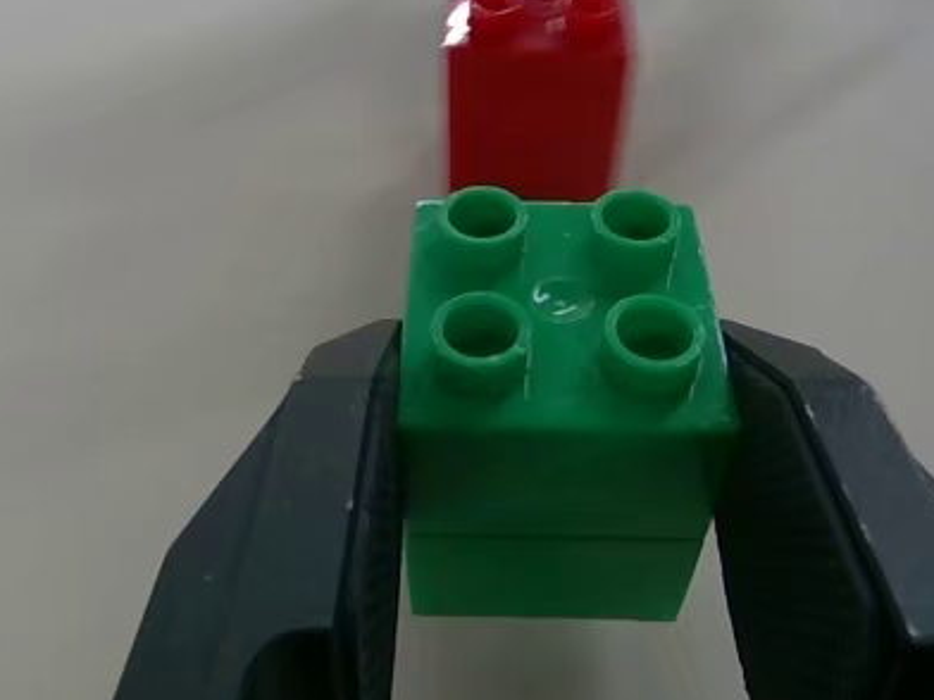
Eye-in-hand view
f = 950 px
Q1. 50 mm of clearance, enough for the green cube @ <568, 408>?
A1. Yes

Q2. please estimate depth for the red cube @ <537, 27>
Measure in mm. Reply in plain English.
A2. The z-distance from the camera to the red cube @ <537, 27> is 156 mm.

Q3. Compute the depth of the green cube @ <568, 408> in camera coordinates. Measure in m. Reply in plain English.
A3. In camera coordinates, the green cube @ <568, 408> has a depth of 0.085 m.

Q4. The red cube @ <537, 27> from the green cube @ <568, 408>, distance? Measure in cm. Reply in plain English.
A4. The red cube @ <537, 27> and the green cube @ <568, 408> sit about 8.9 cm from each other.

